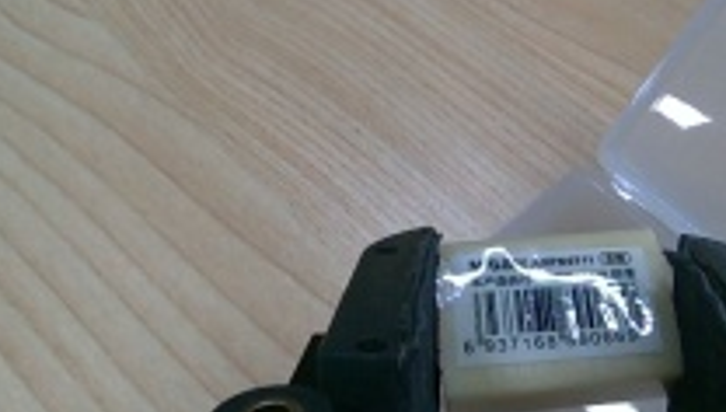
In this photo, of the small white eraser at (560, 329) and point (455, 116), the more distant one is point (455, 116).
Of point (392, 336) and point (284, 364), nearest the camera position is point (392, 336).
Comparing how far point (392, 96) and point (504, 399) are from the camera, the farther is point (392, 96).
Of point (158, 361) and point (284, 162), the camera is farther from point (284, 162).
Going straight from point (284, 162) to the small white eraser at (560, 329) covers 8.7 centimetres.
